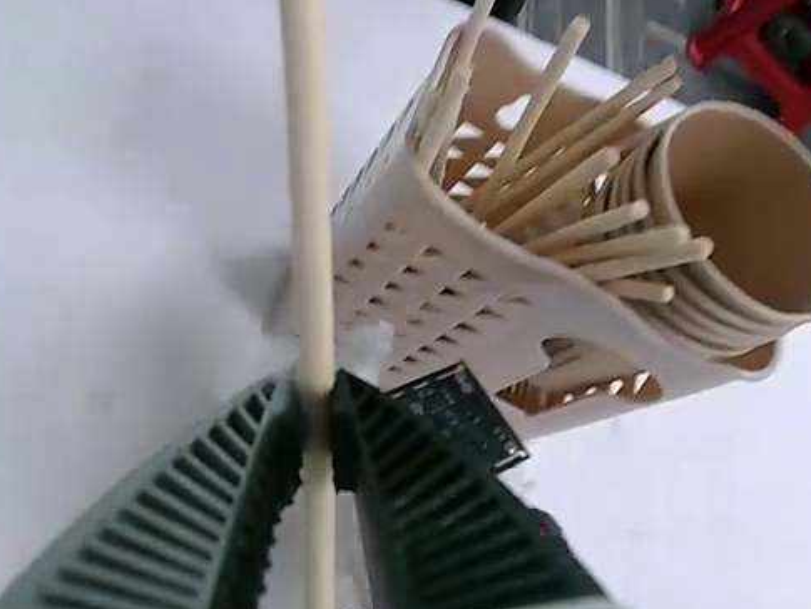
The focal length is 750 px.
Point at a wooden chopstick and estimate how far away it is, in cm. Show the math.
Pixel: (696, 250)
Opposite edges: (587, 276), (711, 247)
Size in the image = sqrt((711 - 587)^2 + (276 - 247)^2) = 127 px
Actual size: about 3.7 cm
Distance = focal length * actual size / size in the image = 750 * 3.7 / 127 = 21.9 cm
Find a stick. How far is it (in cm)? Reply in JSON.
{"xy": [547, 87], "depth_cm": 26.7}
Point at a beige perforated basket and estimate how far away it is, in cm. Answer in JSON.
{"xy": [566, 355], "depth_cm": 28.4}
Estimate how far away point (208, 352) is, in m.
0.34
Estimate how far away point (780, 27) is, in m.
1.70
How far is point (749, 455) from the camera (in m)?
0.44
